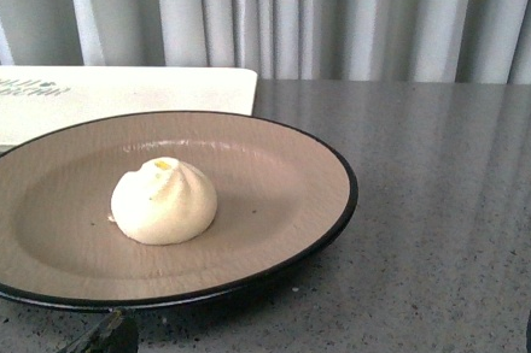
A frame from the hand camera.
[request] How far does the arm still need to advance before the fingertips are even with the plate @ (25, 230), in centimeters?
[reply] 14.3
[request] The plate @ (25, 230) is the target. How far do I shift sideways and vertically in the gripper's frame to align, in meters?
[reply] left: 0.147 and down: 0.067
